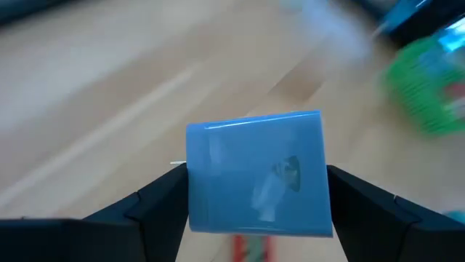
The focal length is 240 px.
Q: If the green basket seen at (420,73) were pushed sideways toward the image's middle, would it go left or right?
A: left
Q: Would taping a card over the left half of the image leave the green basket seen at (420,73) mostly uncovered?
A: yes
